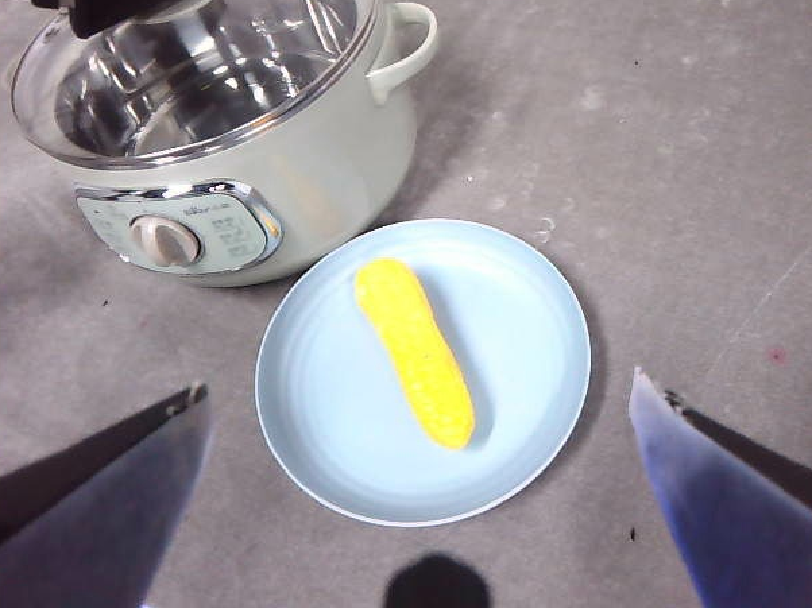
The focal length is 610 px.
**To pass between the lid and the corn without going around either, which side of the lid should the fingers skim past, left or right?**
right

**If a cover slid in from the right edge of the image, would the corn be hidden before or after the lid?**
before

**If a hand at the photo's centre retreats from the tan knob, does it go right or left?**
right

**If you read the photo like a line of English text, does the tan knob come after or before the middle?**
before

